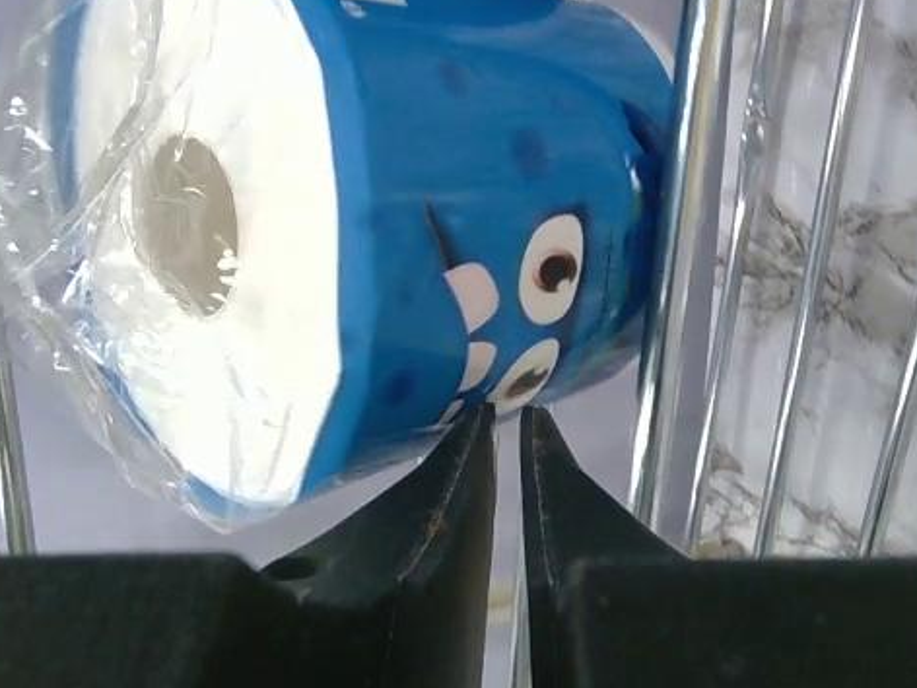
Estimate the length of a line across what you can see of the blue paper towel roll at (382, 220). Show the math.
Real size ~ 12.3 cm
Endpoints: (62, 182), (650, 253)
Apparent size = sqrt((650 - 62)**2 + (253 - 182)**2) = 592 px
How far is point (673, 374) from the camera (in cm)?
16.5
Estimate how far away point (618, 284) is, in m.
0.157
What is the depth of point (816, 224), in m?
0.361
